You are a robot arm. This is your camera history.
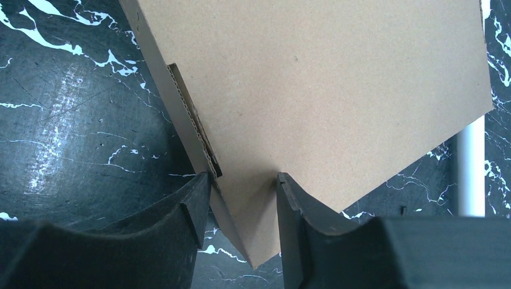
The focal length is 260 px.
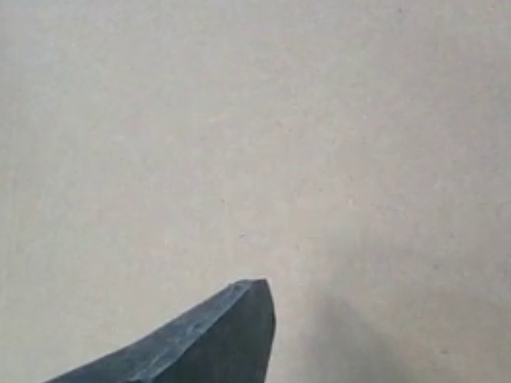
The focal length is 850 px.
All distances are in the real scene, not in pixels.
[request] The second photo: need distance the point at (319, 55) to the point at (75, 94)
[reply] 8.6 cm.
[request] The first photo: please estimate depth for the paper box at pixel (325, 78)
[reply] 15.5 cm.
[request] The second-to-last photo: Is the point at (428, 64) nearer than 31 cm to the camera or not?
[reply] Yes.
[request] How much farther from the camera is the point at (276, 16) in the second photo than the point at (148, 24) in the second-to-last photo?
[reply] 7.9 cm.
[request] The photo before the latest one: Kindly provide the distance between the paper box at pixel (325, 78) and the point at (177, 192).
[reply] 10.6 cm.
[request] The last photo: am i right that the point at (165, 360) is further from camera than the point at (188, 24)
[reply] No.
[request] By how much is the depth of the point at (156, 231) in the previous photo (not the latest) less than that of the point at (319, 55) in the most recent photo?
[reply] 11.5 cm.
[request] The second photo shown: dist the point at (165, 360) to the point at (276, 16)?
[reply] 10.5 cm.
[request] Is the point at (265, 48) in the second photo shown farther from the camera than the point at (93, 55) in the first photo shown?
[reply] Yes.
